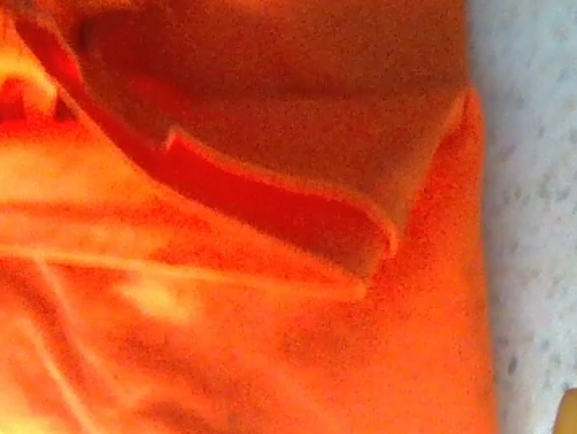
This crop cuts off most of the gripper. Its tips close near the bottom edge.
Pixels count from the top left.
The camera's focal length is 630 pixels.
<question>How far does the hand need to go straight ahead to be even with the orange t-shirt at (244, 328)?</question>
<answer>3.3 in</answer>
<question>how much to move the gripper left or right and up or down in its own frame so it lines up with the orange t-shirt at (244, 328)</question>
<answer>0.1 in left, 1.9 in down</answer>
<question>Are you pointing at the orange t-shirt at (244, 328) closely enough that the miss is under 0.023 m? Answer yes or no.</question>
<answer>No</answer>
